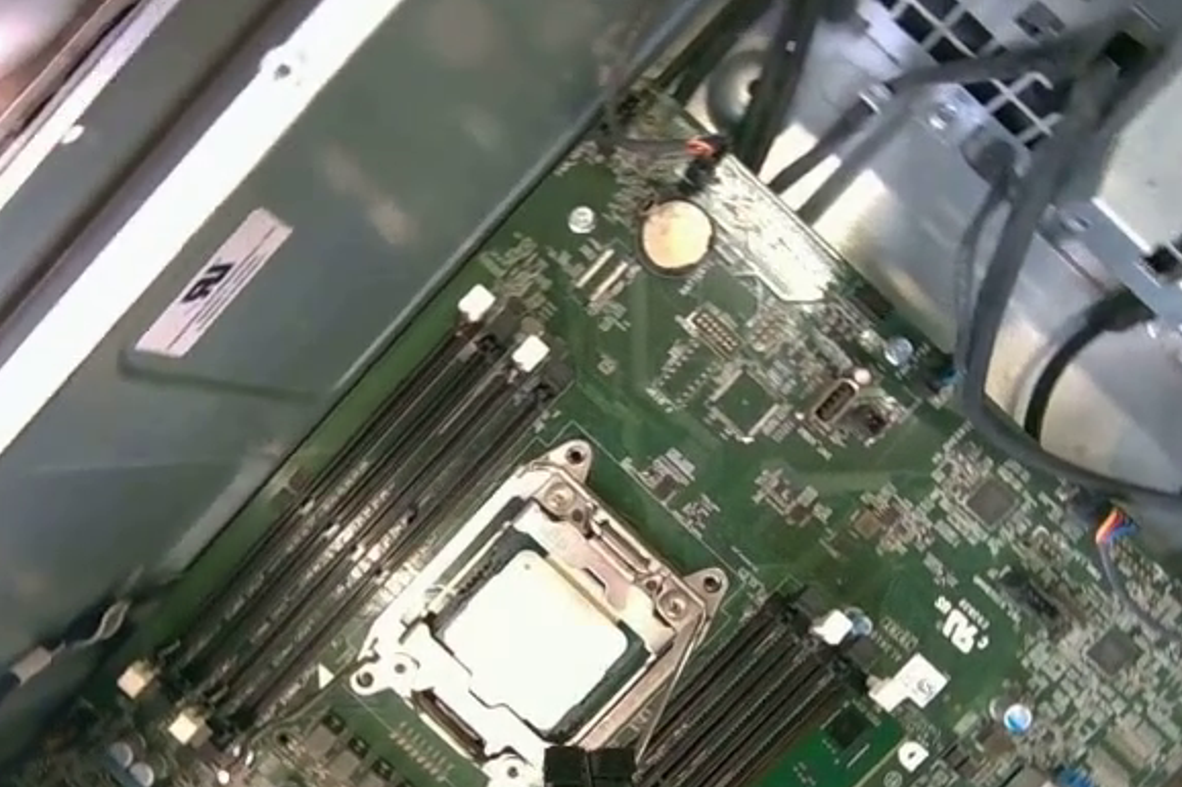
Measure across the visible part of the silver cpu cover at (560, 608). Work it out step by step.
Real size ≈ 8.3 cm
Edge pixels: (440, 735), (632, 534)
Size in the image = √((632 − 440)² + (735 − 534)²) = 278 px
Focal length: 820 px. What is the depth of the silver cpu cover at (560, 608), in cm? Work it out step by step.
Distance = focal length × real size ÷ size in the image = 820 × 8.3 ÷ 278 = 24.5 cm
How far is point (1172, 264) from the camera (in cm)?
15.8
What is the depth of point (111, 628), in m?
0.230
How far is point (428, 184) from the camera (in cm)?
17.8
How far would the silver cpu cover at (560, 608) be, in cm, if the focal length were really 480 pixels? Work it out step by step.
Distance = focal length × real size ÷ size in the image = 480 × 8.3 ÷ 278 = 14.3 cm
